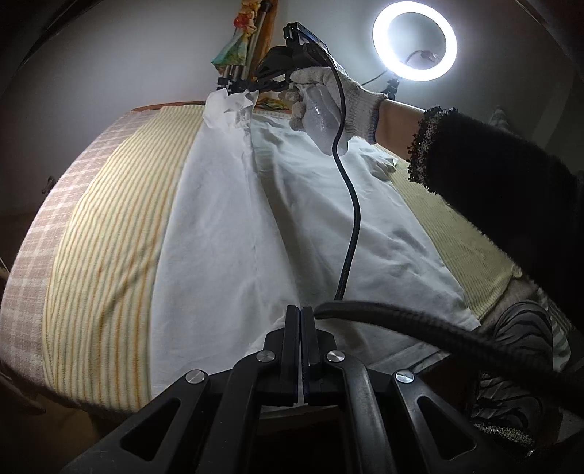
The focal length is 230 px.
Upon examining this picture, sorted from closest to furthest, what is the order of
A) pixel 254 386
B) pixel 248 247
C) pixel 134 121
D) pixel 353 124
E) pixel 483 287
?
pixel 254 386
pixel 248 247
pixel 353 124
pixel 483 287
pixel 134 121

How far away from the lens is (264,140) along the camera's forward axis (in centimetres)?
34.0

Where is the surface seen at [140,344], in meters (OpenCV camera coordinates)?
(-0.114, 0.069, 0.126)

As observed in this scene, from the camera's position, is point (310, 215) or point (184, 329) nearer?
point (184, 329)

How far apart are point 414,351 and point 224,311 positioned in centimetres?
16.8

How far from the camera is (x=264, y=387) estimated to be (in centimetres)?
6.4

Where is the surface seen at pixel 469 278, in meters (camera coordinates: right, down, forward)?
(0.268, 0.044, 0.266)

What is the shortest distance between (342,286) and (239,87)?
520mm

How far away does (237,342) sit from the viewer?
0.142 metres

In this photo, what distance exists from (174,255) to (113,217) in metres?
0.102

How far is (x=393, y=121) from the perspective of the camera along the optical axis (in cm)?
18.5

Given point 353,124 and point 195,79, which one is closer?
point 353,124

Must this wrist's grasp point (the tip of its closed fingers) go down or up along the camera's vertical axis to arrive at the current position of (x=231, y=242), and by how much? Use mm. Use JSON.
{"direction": "up", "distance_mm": 42}

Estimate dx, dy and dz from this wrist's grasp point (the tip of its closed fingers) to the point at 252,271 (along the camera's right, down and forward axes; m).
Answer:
(-0.034, -0.017, 0.046)

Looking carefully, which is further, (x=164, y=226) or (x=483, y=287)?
(x=483, y=287)

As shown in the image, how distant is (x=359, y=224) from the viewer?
24.6 centimetres

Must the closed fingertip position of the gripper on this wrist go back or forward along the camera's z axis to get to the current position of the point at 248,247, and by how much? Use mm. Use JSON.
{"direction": "forward", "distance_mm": 62}

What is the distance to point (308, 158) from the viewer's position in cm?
33.2

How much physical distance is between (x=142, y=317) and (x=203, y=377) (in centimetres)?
11.5

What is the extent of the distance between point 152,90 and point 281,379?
694mm

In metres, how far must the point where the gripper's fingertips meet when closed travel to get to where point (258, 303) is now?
0.039

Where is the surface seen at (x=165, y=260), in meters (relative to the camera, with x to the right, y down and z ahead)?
(-0.110, 0.009, 0.168)

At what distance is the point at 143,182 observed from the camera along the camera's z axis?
0.737 ft

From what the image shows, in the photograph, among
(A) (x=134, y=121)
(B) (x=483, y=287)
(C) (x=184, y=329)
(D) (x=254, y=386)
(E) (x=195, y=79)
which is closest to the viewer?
(D) (x=254, y=386)

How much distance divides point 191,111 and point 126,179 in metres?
0.267

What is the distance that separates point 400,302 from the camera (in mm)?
198

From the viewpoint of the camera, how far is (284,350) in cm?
8.1
